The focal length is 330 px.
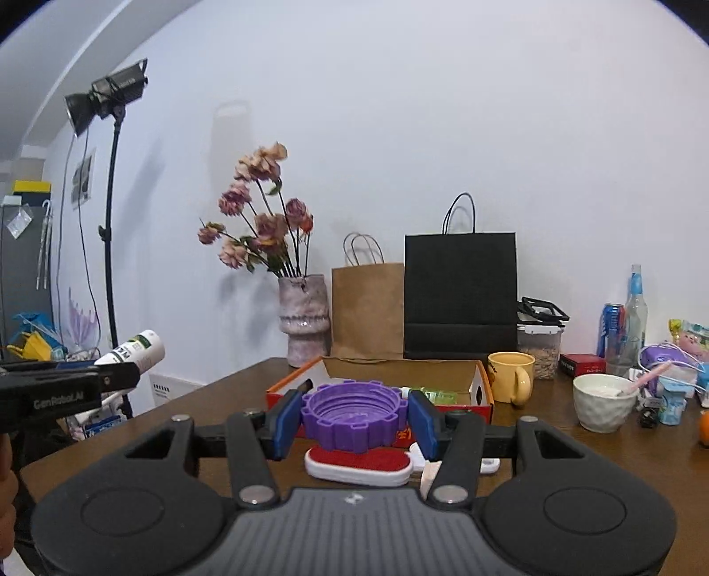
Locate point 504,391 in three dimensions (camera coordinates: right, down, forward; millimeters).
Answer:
(273, 132, 556)

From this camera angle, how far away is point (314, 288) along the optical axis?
83.5 centimetres

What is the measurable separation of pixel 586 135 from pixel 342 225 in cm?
73.1

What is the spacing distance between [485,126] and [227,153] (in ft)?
2.764

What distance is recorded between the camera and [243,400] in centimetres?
63.6

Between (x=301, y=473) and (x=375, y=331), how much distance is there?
0.471 m

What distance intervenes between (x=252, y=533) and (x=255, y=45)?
1.419m

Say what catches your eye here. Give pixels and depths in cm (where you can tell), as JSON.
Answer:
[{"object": "light stand", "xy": [108, 233], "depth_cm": 80.2}, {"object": "purple ribbed lid", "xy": [355, 417]}, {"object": "red lint brush", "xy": [359, 463], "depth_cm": 36.3}, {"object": "box", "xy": [390, 377]}, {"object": "yellow mug", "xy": [510, 377], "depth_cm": 54.8}, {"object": "white bowl", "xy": [605, 401], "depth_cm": 36.7}]

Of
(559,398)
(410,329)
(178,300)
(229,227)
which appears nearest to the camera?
(559,398)

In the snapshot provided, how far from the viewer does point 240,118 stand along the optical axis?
3.126ft

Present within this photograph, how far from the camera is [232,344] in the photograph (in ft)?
3.577

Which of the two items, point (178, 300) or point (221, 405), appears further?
point (178, 300)

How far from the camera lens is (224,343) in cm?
110.5

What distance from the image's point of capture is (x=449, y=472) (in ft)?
0.211

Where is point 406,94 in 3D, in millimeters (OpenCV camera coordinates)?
(139, -624, 755)

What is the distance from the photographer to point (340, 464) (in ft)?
1.187

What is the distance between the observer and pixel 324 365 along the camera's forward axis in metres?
0.694

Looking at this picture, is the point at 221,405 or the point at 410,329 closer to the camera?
the point at 221,405
